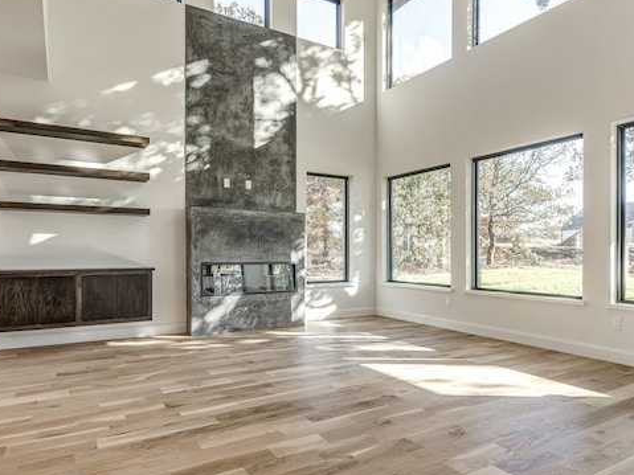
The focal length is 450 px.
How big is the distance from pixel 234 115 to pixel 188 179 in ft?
3.46

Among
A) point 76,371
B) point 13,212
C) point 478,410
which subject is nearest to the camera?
point 478,410

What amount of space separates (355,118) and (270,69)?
4.83 ft

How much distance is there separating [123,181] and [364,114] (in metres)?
3.67

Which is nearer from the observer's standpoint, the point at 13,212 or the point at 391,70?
the point at 13,212

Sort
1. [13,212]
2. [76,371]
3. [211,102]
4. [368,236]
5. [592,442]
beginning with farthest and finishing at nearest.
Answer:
1. [368,236]
2. [211,102]
3. [13,212]
4. [76,371]
5. [592,442]

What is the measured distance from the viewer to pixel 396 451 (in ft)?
7.15

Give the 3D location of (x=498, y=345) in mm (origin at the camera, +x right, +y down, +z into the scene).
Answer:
(1898, 1140, 4635)

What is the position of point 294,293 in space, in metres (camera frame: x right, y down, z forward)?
(-0.30, 0.76, 6.03)

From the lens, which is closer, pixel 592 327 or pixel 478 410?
pixel 478 410

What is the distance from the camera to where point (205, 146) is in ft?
18.8

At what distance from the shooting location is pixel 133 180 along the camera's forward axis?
17.0ft

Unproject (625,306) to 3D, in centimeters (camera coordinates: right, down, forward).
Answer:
(274, 61, 394)

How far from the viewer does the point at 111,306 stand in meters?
4.87

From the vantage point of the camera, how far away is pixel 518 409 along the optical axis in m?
2.76

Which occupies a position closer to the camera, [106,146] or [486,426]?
[486,426]

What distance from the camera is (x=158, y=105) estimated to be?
548 cm

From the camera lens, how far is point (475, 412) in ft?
8.93

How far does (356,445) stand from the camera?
2.26 meters

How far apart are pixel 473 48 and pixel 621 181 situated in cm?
245

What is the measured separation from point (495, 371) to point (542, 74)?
10.2ft

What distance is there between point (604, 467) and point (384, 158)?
17.6 feet

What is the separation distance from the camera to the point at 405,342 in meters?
4.84
